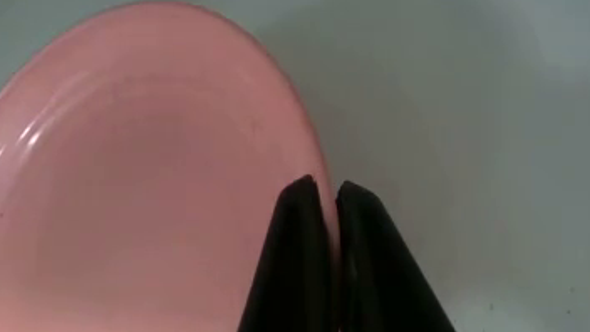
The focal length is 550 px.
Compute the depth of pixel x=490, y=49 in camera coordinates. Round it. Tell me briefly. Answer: About 19 cm from the camera.
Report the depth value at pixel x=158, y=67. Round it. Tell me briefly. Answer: Estimated at 16 cm.
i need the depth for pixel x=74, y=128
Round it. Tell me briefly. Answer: Roughly 17 cm.
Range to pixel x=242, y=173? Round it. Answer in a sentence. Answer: The depth is 15 cm.
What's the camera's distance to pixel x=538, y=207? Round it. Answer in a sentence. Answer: It's roughly 15 cm from the lens.
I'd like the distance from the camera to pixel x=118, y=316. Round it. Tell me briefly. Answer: About 16 cm from the camera.
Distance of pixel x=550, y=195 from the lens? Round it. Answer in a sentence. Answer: Its depth is about 15 cm.
